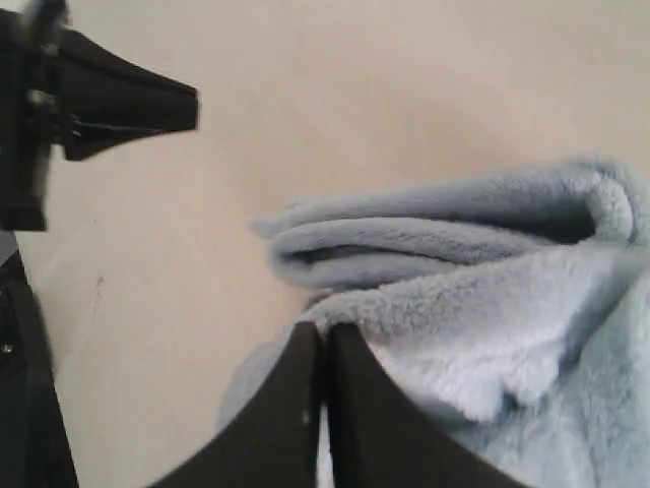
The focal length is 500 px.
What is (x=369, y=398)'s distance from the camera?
0.083m

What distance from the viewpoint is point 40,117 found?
0.755 ft

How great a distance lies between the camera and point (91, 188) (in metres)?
0.538

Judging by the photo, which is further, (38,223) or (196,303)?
(196,303)

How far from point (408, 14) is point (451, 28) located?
4.5cm

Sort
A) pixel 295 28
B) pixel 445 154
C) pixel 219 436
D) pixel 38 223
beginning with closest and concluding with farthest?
pixel 219 436 → pixel 38 223 → pixel 445 154 → pixel 295 28

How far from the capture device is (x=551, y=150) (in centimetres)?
33.6

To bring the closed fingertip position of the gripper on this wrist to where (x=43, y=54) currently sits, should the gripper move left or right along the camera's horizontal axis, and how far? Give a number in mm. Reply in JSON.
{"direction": "left", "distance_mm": 129}

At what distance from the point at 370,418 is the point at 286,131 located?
0.387 m

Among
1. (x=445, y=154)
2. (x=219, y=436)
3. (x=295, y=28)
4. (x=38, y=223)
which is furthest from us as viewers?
(x=295, y=28)

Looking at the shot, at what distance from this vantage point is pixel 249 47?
51.6cm

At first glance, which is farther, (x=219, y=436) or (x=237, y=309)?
(x=237, y=309)

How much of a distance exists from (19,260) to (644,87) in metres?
0.588

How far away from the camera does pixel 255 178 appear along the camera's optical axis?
1.444 ft

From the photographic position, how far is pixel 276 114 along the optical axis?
1.508 feet

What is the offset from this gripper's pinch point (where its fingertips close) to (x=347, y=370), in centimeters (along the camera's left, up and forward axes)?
(-0.5, 0.5, -2.9)

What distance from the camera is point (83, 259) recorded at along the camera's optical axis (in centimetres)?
49.6

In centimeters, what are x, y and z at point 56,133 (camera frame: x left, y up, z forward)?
(12.6, 4.2, 23.9)

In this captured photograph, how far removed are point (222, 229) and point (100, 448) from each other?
0.642 ft

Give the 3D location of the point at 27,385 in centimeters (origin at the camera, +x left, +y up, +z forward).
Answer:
(24.9, -13.8, 42.5)

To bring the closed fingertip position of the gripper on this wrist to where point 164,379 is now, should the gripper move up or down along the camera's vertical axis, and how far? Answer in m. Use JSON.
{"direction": "down", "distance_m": 0.092}

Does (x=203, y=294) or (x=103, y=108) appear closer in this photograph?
(x=103, y=108)

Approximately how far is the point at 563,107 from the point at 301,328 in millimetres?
307

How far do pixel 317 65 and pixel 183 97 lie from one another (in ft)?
0.738

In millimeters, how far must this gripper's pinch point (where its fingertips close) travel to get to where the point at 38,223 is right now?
163

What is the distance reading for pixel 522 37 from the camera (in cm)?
37.3

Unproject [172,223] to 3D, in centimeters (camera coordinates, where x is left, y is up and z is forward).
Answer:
(14.0, -0.1, 46.5)
